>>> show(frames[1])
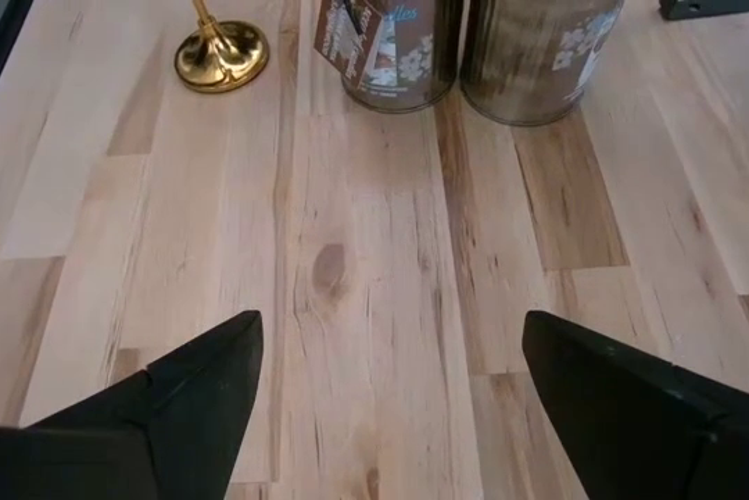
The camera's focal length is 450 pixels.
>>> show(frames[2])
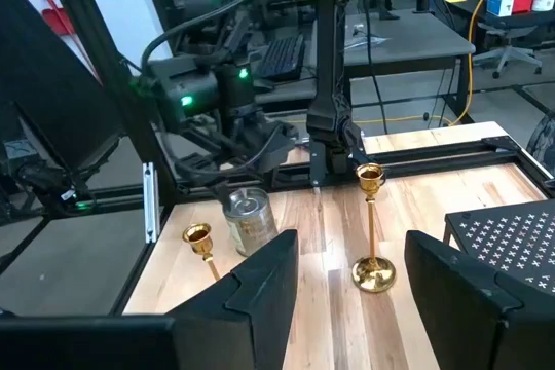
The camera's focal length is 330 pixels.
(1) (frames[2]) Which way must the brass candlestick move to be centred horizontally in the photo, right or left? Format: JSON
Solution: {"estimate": "left"}
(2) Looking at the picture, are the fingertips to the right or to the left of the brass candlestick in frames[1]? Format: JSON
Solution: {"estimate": "right"}
